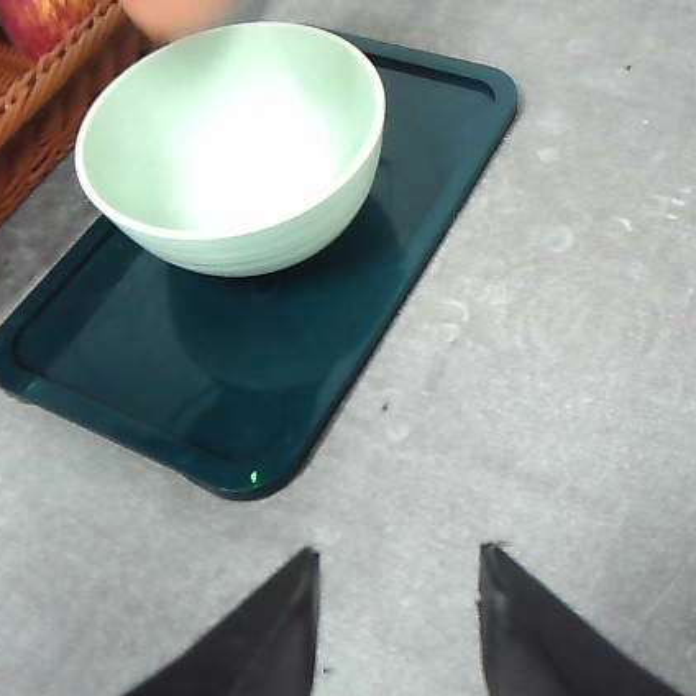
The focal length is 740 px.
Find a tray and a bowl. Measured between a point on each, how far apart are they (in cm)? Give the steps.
Tray: pixel (220, 378), depth: about 32.2 cm
Bowl: pixel (227, 151), depth: about 36.7 cm
Offset across the image: about 11.3 cm
Depth offset = 36.7 - 32.2 = 4.5 cm
Straight-line distance = sqrt(offset across the image^2 + depth offset^2) = sqrt(11.3^2 + 4.5^2) = 12.2 cm
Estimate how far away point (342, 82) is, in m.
0.343
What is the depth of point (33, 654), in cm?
27.3
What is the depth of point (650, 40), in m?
0.411
